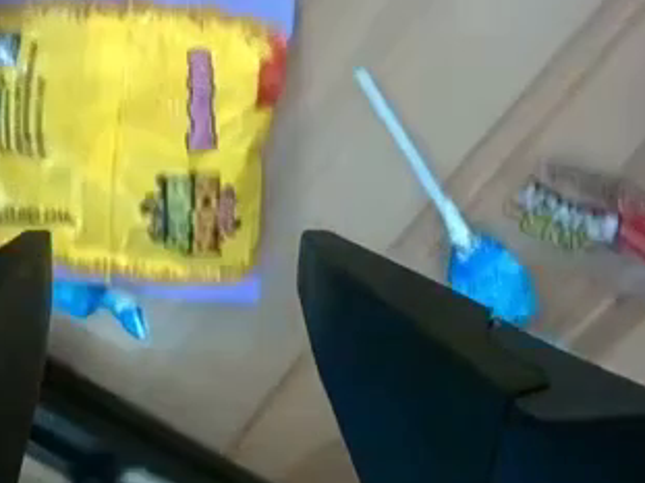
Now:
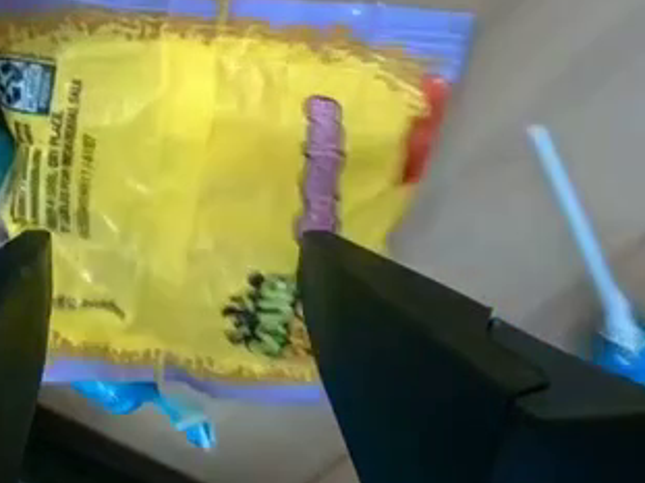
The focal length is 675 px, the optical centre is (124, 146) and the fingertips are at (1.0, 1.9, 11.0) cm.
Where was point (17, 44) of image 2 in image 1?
out of view
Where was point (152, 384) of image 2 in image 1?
[102, 289]
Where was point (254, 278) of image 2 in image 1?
[160, 180]
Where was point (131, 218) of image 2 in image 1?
[73, 139]
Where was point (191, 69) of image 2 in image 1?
[110, 33]
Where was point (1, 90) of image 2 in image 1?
out of view
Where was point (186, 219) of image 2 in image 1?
[111, 138]
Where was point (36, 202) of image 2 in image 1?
[8, 129]
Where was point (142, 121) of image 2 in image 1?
[77, 69]
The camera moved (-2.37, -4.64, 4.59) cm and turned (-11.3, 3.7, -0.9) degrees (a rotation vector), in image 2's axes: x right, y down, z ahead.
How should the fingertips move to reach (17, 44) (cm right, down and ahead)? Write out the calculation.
Match in image 1: out of view, so can't triangulate
Estimated depth ≈ 11.0 cm
Right of the camera = (x - centre x) · depth / focal length = (17 - 124) · 11.0 / 675 = -1.7 cm
Down from the camera = (y - centre y) · depth / focal length = (44 - 146) · 11.0 / 675 = -1.7 cm
From the fingertips = (right, down, depth) - fingertips = (-1.7, -1.7, 11.0) - (1.0, 1.9, 11.0) = (-2.7, -3.6, 0.0) cm
Between the fingers? no
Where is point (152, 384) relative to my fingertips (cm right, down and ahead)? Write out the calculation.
Match in image 1: (102, 289)
Lens distortion: small
Corrected for the turn = (102, 289) rotated by (11.3, -3.7, 0.9) degrees = (58, 153)
Shift in y = 153 - 384 = -231 px
Pixels from centre = 153 - 146 = 7 px
Depth = (focal length · move down - pixels from centre · move ahead) / shift = (675 · (-4.64) - 7 · 4.59) / (-231) = (-3132 - 32.13) / (-231) = -3164.13 / (-231) = 13.7 cm
Right of the camera = (x - centre x) · depth / focal length = (152 - 124) · 13.7 / 675 = 0.6 cm
Down from the camera = (y - centre y) · depth / focal length = (384 - 146) · 13.7 / 675 = 4.8 cm
From the fingertips = (right, down, depth) - fingertips = (0.6, 4.8, 13.7) - (1.0, 1.9, 11.0) = (-0.4, 2.9, 2.7) cm
Between the fingers? no
